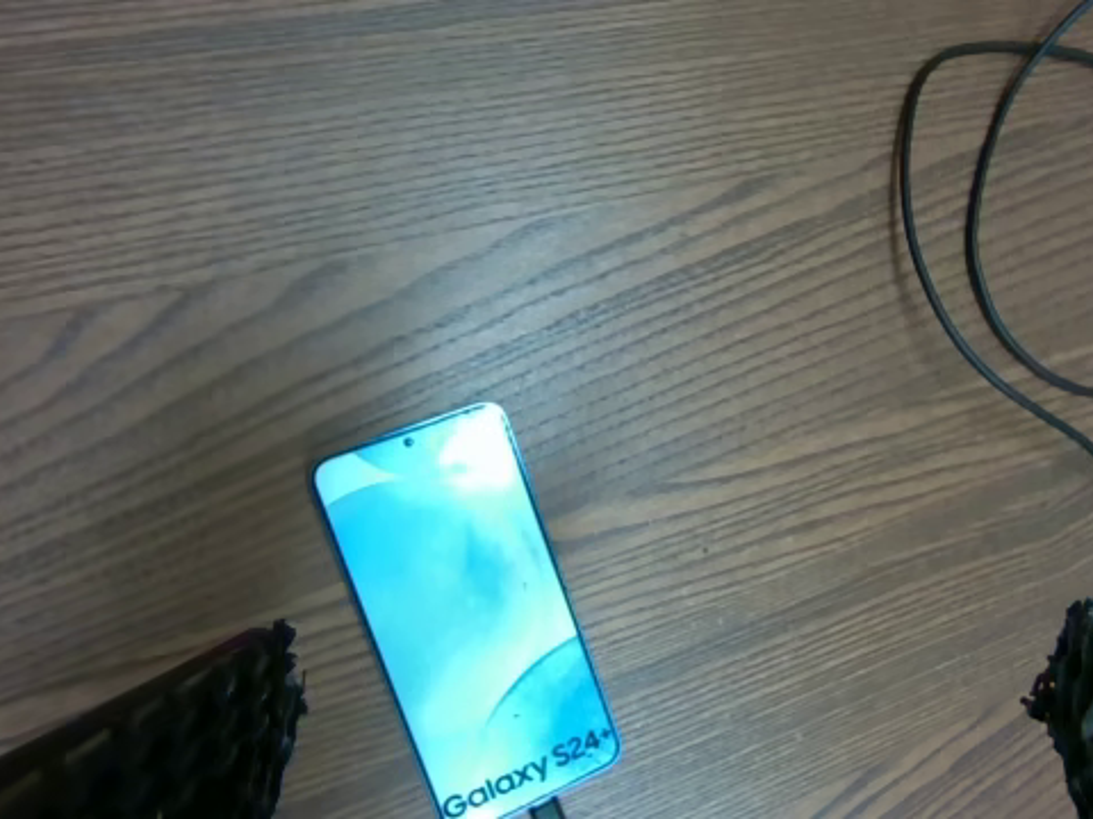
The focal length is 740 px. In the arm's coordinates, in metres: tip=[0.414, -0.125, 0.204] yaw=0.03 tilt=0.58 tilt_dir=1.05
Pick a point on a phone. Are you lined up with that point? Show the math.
Phone: pixel (454, 581)
Where the gripper would land: (481, 510)
Error right in the image ~ -0.010 m
Error up in the image ~ -0.028 m
Image right, in the arm's axes = (cos(yaw), sin(yaw)) = (cos(0.03), sin(0.03)) = (1.000, 0.030)
Image up, in the arm's axes = (-sin(yaw), cos(yaw)) = (-0.030, 1.000)
Move = error right * image right + error up * image up = -0.010 * (1.000, 0.030) + (-0.028) * (-0.030, 1.000) = (-0.009, -0.028) m
Goal = tip + move = (0.414, -0.125) + (-0.009, -0.028) = (0.405, -0.153) m
Length of the move = sqrt((-0.009)**2 + (-0.028)**2) = 0.029 m
Lined up (within 0.02 m)? 0.029 >= 0.02, so no
